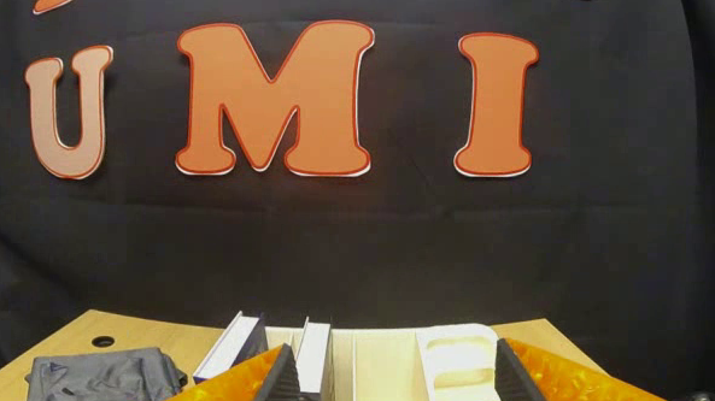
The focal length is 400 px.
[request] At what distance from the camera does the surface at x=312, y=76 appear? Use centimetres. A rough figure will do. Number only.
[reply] 62
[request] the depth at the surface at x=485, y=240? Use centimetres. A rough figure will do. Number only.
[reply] 71
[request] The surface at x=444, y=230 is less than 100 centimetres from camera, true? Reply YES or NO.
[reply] YES
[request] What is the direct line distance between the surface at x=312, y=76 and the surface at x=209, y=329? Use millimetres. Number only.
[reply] 639
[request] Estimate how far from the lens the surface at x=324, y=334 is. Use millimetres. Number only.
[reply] 374
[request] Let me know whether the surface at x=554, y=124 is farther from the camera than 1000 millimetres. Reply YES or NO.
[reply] NO
